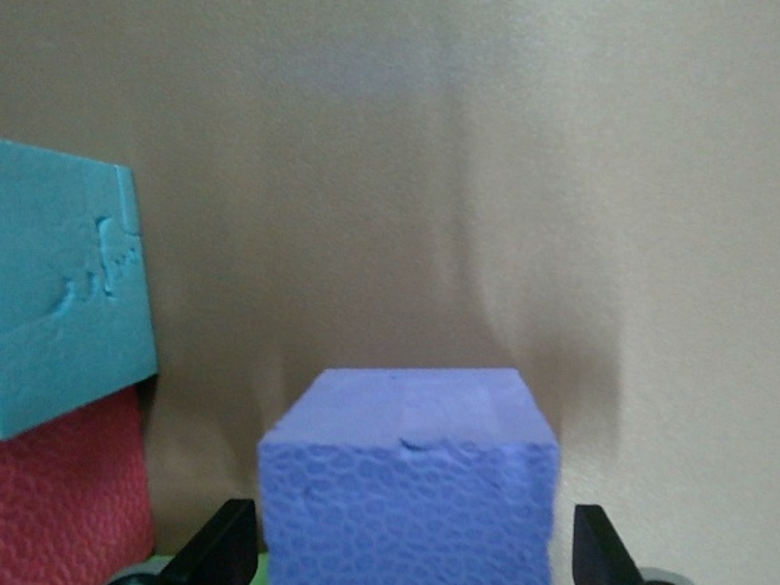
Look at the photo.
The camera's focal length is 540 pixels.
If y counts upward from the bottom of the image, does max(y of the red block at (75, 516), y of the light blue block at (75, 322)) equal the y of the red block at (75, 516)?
no

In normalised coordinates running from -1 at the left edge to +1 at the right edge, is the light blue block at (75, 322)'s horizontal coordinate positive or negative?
negative

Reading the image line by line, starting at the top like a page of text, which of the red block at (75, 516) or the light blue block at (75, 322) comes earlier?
the light blue block

